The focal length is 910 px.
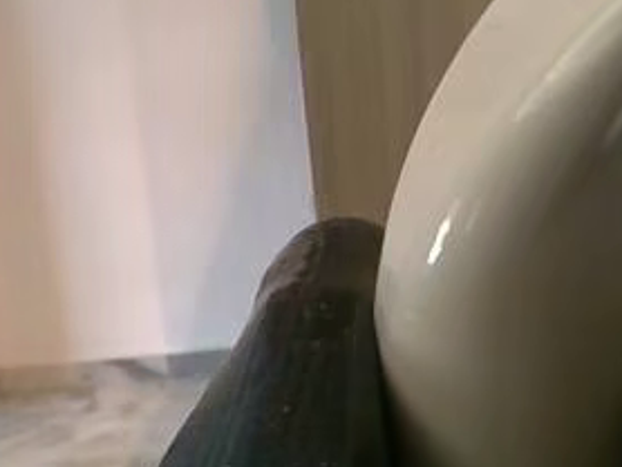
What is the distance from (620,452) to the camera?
2.53 inches

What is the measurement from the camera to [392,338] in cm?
6.7

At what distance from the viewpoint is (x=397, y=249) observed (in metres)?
0.066

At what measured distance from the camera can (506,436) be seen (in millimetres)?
65

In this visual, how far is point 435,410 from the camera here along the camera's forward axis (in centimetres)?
6.6

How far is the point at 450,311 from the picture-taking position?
6.3 cm

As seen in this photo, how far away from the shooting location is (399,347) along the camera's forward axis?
6.7 cm

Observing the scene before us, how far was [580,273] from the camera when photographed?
0.059m
